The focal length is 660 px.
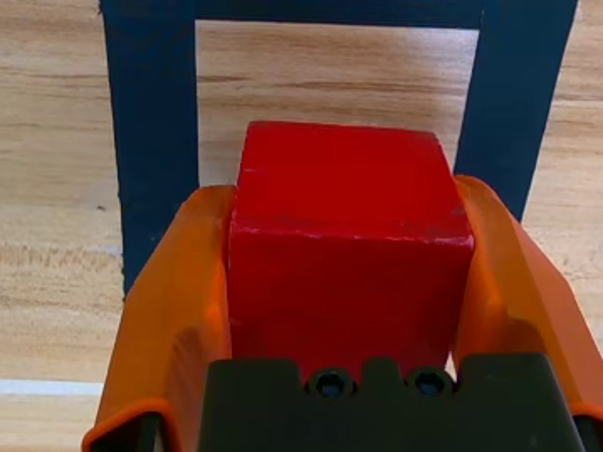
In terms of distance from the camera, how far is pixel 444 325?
0.121 m

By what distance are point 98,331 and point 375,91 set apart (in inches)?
4.04

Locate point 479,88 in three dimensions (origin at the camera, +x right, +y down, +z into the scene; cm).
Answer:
(4.1, -3.2, 15.0)

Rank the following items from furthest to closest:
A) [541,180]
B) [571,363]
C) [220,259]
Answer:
[541,180]
[220,259]
[571,363]

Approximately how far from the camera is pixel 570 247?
0.174 m

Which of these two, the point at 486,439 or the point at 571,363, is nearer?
the point at 486,439

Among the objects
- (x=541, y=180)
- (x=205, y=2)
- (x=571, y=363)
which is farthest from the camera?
(x=541, y=180)

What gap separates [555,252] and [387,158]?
73 millimetres

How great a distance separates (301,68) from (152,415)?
86 mm

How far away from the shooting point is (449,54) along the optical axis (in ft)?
0.477

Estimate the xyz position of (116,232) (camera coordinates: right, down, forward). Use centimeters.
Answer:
(-4.7, 0.2, 17.0)

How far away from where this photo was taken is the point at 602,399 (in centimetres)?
9.1

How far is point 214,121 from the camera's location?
0.154m

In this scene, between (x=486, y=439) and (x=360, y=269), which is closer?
(x=486, y=439)

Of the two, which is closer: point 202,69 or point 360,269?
point 360,269

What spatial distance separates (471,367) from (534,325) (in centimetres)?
2.1

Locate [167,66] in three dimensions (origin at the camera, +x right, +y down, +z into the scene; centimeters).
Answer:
(-3.0, -3.6, 14.6)

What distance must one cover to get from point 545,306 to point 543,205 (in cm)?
7.2

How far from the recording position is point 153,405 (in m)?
0.090

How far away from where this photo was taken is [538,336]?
0.097 m

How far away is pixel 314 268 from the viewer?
0.113 metres

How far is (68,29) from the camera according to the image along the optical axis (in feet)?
0.463

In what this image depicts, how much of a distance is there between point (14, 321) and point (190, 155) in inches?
2.91
